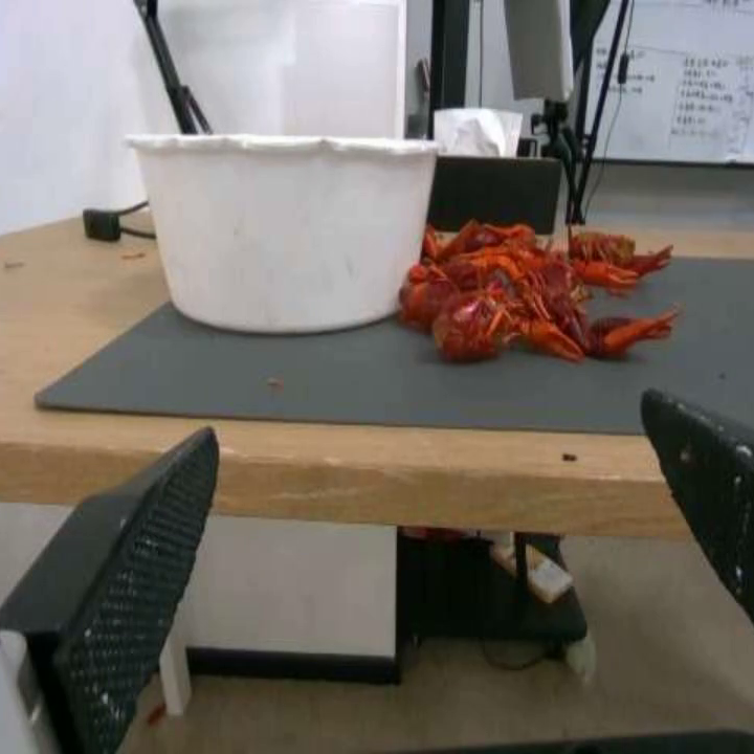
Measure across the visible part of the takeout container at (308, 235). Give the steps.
True size ~ 18.1 cm
Endpoints: (156, 231), (421, 238)
Size in pixels = sqrt((421 - 156)**2 + (238 - 231)**2) = 265 px
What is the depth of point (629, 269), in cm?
46.5
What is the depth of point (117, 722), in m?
0.078
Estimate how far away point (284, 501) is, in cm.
21.8
